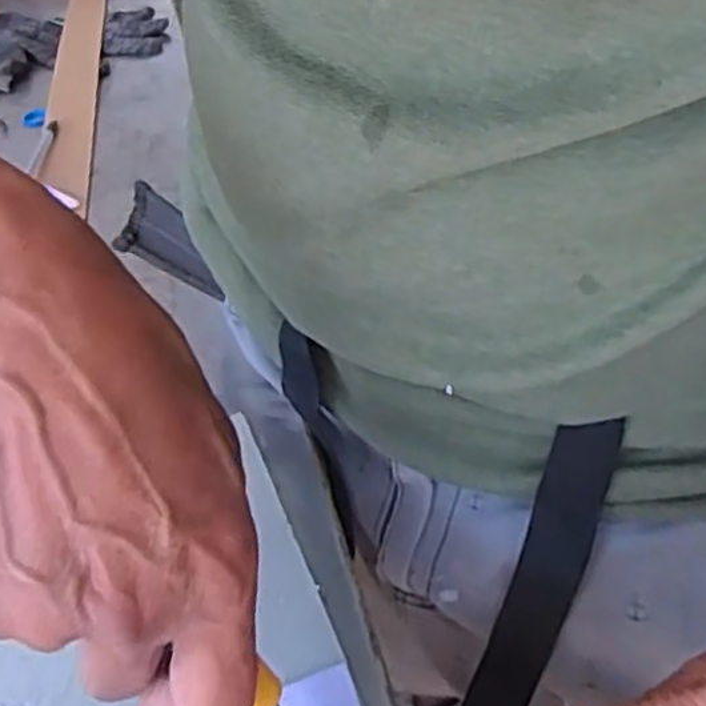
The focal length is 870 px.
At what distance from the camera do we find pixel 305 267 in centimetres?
28.8

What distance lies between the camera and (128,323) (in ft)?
0.735

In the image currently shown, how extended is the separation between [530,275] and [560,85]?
0.058 metres

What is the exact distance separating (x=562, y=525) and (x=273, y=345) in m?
0.133

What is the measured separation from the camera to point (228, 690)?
0.247m

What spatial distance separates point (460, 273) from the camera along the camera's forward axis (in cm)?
25.4

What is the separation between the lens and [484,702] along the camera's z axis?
1.322 ft

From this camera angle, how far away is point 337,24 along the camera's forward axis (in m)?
0.232

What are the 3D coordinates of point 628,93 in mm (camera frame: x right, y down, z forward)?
(64, -63, 203)

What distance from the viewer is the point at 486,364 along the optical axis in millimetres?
279

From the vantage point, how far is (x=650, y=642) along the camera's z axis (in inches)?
14.81

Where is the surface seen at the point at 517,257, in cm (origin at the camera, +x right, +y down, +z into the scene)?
(4.5, -2.9, 24.3)

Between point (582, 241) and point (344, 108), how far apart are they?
0.241 ft

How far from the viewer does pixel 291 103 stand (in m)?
0.235

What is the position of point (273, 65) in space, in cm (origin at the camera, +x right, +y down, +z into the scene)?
(-2.3, -8.3, 23.7)
